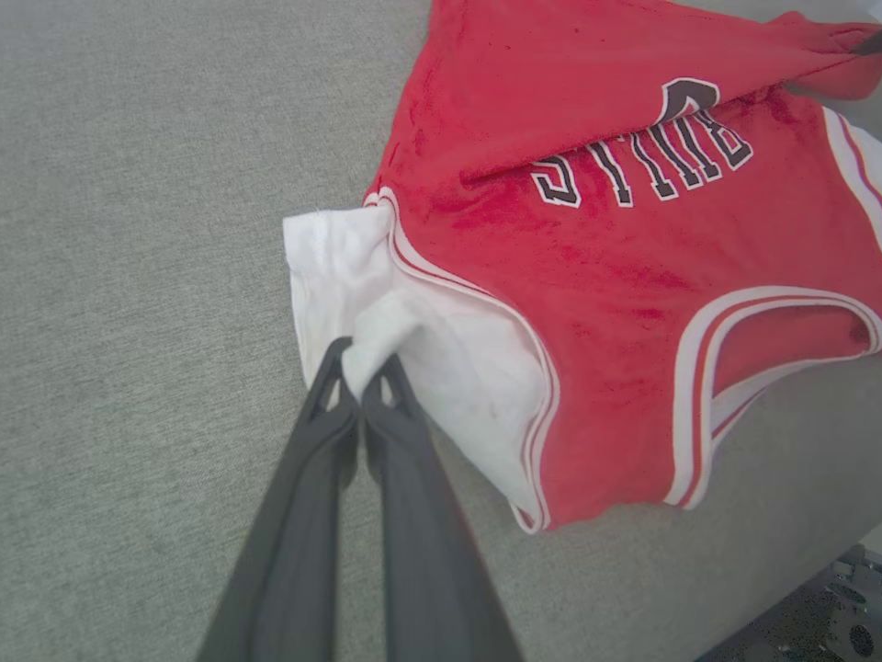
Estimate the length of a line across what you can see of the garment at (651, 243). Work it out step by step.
Actual span ≈ 25.9 cm
Edges: (411, 74), (821, 363)
Span in pixels = sqrt((821 - 411)^2 + (363 - 74)^2) = 502 px
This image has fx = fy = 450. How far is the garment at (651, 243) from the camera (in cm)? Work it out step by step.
Distance from the camera = focal length * actual span / span in pixels = 450 * 25.9 / 502 = 23.2 cm
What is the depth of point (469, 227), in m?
0.22
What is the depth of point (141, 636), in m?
0.15
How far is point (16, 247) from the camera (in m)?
0.19
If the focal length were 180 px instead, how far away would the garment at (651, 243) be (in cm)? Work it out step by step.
Distance from the camera = focal length * actual span / span in pixels = 180 * 25.9 / 502 = 9.3 cm
